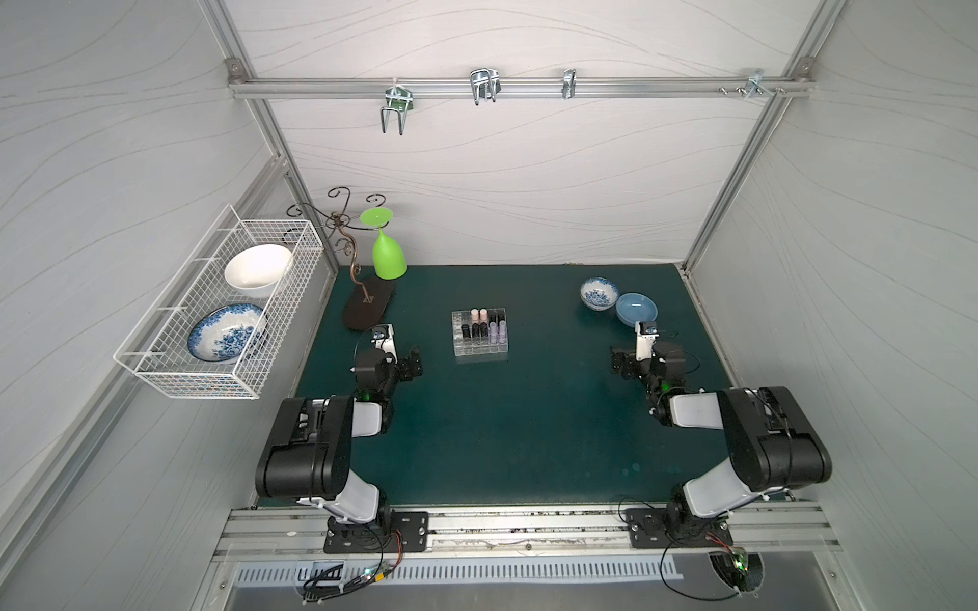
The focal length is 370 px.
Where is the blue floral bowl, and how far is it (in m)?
(598, 293), 1.144 m
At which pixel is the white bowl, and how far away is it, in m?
(258, 276), 0.719 m
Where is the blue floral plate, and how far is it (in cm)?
(221, 333), 65.4 cm
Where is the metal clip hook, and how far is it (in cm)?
(568, 89), 79.9 cm
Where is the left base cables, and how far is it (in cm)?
(314, 593), 68.3 cm
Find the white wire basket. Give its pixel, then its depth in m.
(220, 323), 0.654 m
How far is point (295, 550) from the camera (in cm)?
73.8
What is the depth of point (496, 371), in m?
1.00
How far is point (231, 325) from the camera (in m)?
0.66
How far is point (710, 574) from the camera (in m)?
0.71
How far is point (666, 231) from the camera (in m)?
1.19
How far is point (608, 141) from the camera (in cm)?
95.5
